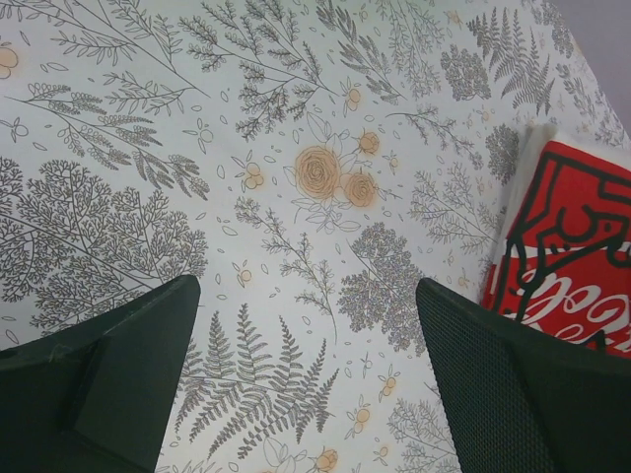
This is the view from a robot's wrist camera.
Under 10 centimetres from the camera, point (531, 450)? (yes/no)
yes

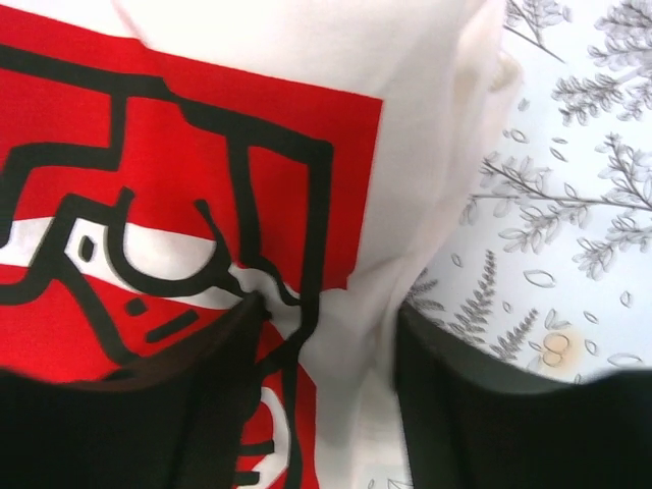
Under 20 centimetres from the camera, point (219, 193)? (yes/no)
yes

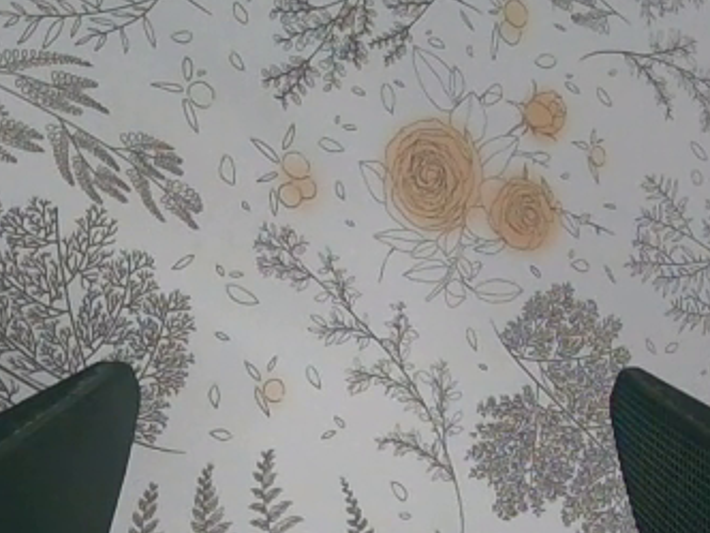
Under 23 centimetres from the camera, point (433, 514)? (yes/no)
no

